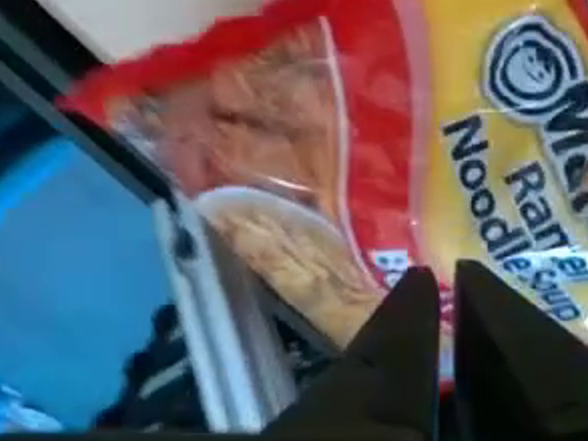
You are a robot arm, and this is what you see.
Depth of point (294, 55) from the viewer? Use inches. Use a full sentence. In camera coordinates, point (294, 55) has a depth of 5.1 inches.
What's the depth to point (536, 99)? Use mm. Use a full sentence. Point (536, 99) lies at roughly 118 millimetres from the camera.
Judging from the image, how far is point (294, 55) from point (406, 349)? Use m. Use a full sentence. A straight line from point (294, 55) to point (406, 349) would be 0.075 metres long.
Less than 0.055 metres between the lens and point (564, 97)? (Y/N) N
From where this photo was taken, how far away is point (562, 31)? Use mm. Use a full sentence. Measured from the camera, point (562, 31) is 110 millimetres away.
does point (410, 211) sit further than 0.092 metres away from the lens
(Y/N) Y
